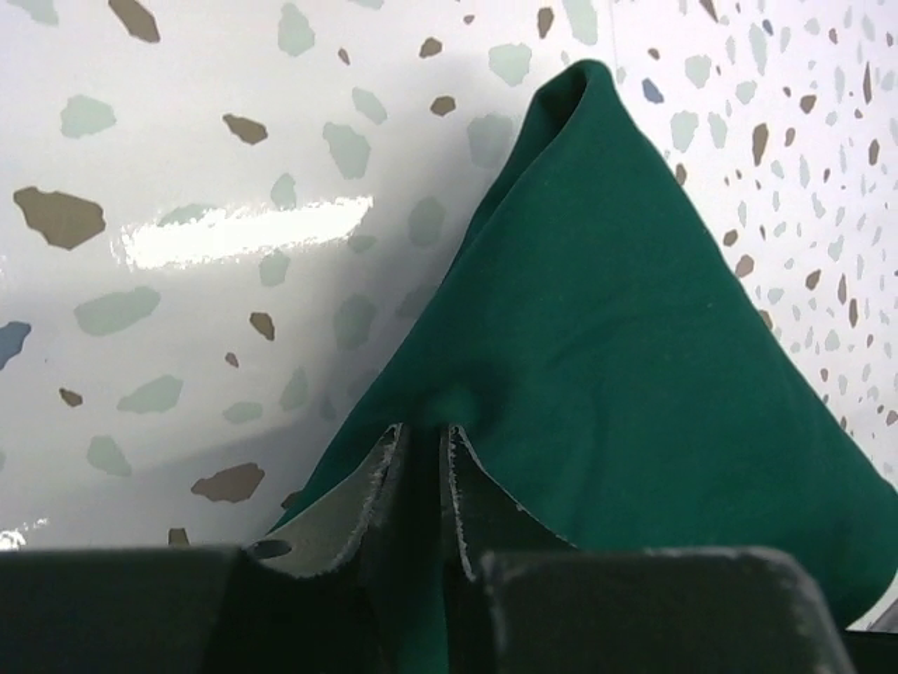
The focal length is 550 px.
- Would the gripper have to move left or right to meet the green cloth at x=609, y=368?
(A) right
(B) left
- (A)
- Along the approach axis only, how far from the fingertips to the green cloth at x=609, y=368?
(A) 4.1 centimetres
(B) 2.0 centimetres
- (A)
